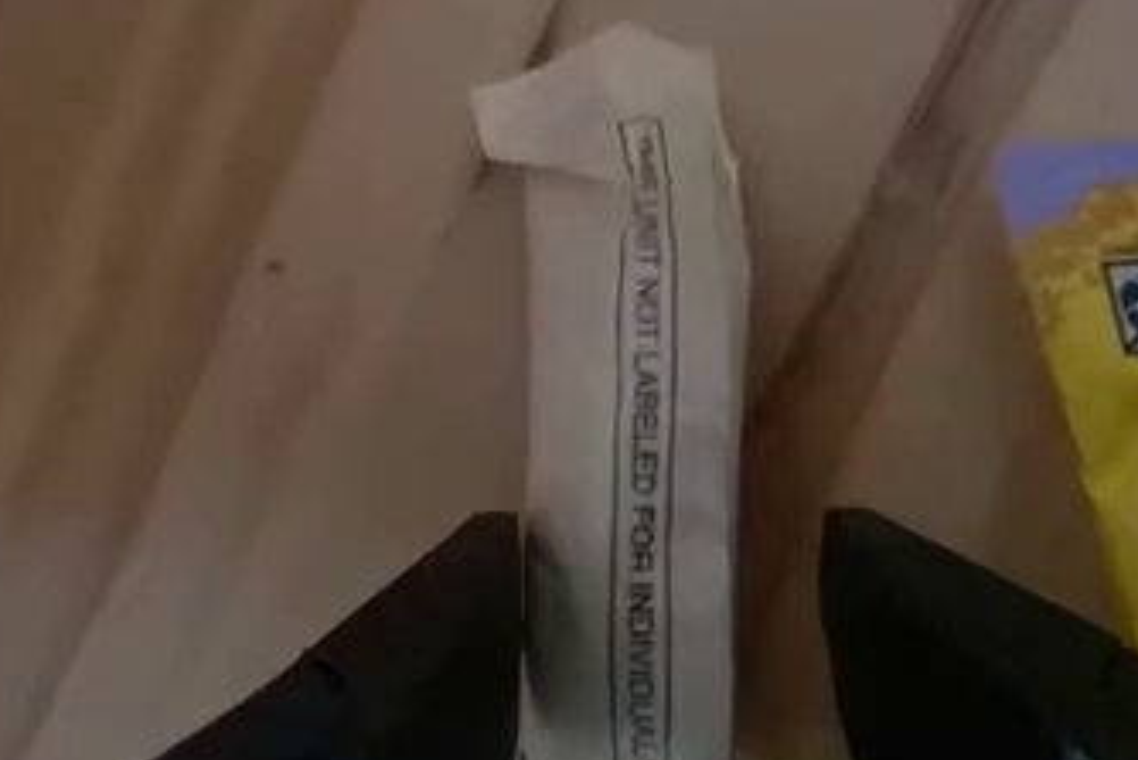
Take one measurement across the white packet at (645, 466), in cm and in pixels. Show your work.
Real size ~ 2.0 cm
Edge pixels: (530, 473), (737, 461)
Apparent size = sqrt((737 - 530)**2 + (473 - 461)**2) = 207 px
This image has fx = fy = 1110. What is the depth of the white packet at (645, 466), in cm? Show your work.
Depth = focal length * real size / apparent size = 1110 * 2.0 / 207 = 10.7 cm
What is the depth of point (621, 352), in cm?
10.5
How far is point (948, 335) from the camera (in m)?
0.108
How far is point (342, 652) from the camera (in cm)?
7.5
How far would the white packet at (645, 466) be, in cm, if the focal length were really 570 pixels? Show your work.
Depth = focal length * real size / apparent size = 570 * 2.0 / 207 = 5.5 cm
